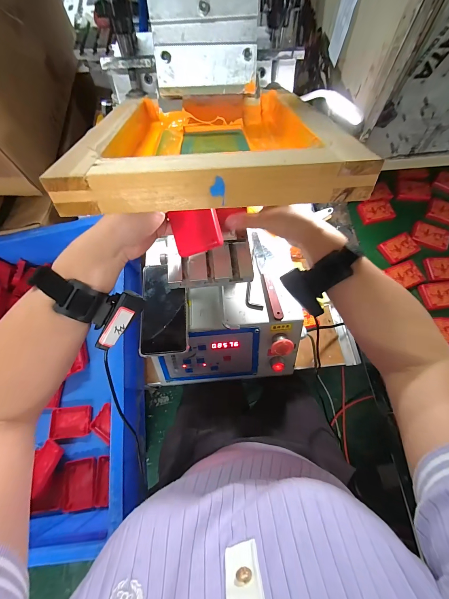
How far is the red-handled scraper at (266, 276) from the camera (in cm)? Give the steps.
Opposite edges: (256, 233), (278, 320)
Real span across the line of sight: about 16.4 cm
Apparent span = sqrt((278 - 256)^2 + (320 - 233)^2) = 90 px
Focal length: about 250 px
Distance = focal length * real span / apparent span = 250 * 16.4 / 90 = 45.6 cm
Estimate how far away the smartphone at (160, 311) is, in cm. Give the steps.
Opposite edges: (164, 265), (163, 355)
Real span across the line of sight: about 15.5 cm
Apparent span = sqrt((164 - 163)^2 + (355 - 265)^2) = 90 px
Distance = focal length * real span / apparent span = 250 * 15.5 / 90 = 43.1 cm
